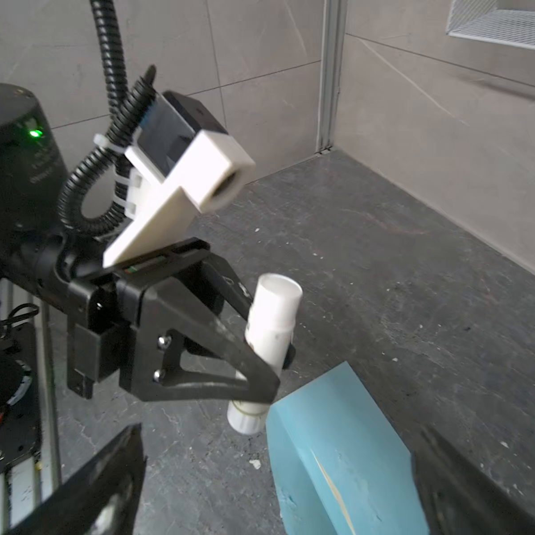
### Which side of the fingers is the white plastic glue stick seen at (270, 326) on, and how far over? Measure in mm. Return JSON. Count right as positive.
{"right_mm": -3}

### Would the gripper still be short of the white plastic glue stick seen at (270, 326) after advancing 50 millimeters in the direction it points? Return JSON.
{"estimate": true}

